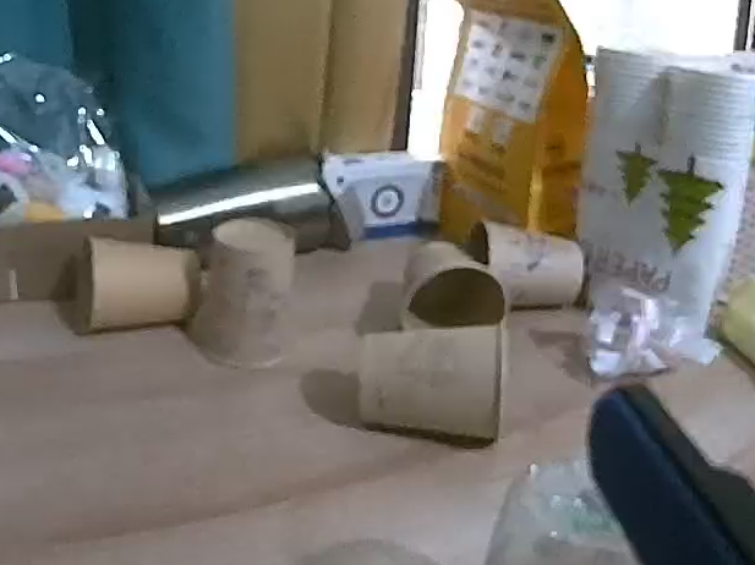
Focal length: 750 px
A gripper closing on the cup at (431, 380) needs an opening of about 8.6 centimetres.
